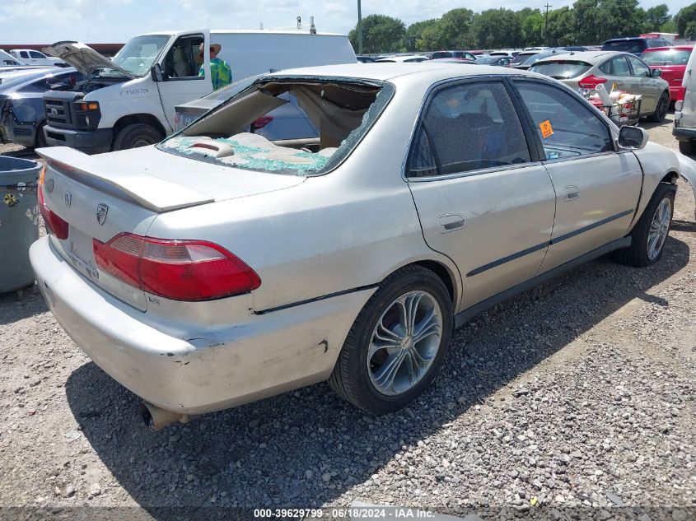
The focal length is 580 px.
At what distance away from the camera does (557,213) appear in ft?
11.6

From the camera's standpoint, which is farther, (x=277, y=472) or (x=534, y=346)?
(x=534, y=346)

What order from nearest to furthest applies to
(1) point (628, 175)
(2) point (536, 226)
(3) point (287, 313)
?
(3) point (287, 313) → (2) point (536, 226) → (1) point (628, 175)

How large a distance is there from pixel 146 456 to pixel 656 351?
9.69 ft

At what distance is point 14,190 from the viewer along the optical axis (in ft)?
13.7

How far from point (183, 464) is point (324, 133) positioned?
241 centimetres

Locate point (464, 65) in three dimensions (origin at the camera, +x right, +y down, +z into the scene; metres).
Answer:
(0.68, -1.14, 3.39)

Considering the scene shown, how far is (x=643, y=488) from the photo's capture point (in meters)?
2.48

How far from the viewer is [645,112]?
13141 mm

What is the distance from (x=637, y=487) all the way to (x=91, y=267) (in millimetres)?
2556

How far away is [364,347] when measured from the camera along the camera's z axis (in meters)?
2.67

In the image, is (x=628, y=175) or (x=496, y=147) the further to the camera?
(x=628, y=175)

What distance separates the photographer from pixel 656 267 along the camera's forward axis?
15.9 ft

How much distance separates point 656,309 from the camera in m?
4.07

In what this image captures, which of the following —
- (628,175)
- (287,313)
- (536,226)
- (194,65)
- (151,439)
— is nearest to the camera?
(287,313)

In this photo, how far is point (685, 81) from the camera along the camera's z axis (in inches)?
341

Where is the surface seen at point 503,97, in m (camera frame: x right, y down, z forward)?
(0.92, -0.97, 3.44)

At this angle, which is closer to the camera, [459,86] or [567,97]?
[459,86]

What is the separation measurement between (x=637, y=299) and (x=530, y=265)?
4.04 ft

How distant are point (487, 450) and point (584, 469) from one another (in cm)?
42

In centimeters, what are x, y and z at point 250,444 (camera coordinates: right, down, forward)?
(-46, 88, 277)

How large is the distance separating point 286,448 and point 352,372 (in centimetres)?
49

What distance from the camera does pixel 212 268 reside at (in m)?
2.15
